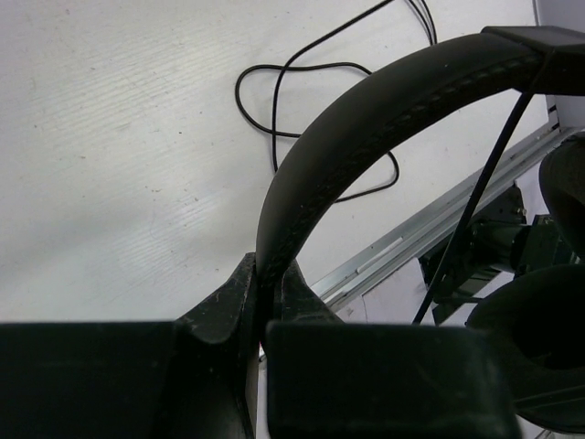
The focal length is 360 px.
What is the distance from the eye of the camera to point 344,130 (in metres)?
0.092

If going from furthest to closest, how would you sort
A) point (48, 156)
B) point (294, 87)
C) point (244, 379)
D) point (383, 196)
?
point (383, 196)
point (294, 87)
point (48, 156)
point (244, 379)

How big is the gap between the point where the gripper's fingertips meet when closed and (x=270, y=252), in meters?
0.048

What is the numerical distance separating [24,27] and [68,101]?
50 mm

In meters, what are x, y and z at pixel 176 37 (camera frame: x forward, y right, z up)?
(0.281, -0.086, 0.146)

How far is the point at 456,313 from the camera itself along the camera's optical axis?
1.641 feet

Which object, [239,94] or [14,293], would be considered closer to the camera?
[14,293]

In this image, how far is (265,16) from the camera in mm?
312

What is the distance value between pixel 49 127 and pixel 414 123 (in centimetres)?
26.3

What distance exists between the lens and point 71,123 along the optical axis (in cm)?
25.7

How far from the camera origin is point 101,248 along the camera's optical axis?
0.277 m

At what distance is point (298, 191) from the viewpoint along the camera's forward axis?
0.314ft

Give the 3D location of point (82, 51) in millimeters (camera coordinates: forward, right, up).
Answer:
(254, -145, 123)

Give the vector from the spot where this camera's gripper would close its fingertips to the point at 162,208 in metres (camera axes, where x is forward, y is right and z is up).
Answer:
(0.145, -0.096, 0.028)

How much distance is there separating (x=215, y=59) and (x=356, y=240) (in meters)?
0.226

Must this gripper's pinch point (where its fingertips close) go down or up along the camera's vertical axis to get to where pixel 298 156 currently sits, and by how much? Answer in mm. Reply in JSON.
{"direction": "up", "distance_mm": 36}

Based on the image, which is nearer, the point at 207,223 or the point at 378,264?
the point at 207,223

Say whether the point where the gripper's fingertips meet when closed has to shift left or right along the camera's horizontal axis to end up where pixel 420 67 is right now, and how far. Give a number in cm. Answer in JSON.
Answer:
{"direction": "right", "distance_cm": 3.9}

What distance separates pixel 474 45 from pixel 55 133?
26.9cm

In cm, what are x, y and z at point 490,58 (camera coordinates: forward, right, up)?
(8.2, 4.7, 3.8)

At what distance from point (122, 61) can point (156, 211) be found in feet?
0.380

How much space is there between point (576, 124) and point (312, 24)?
50.3cm

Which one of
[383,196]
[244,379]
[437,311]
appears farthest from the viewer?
[437,311]

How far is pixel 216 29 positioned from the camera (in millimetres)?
294

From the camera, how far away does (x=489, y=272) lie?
0.496 m

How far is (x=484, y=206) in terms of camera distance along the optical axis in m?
0.480

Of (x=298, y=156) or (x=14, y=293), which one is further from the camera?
(x=14, y=293)
